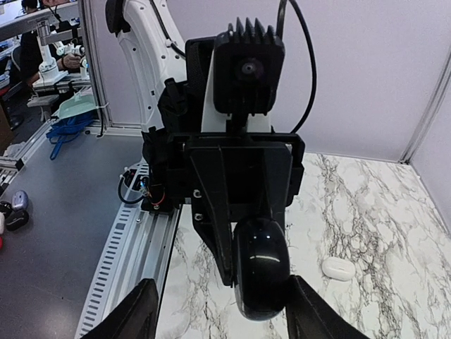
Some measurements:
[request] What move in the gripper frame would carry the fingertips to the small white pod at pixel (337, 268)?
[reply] right by 21.1 centimetres, down by 23.9 centimetres, forward by 19.6 centimetres
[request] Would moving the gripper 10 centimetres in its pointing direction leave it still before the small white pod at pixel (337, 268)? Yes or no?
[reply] yes
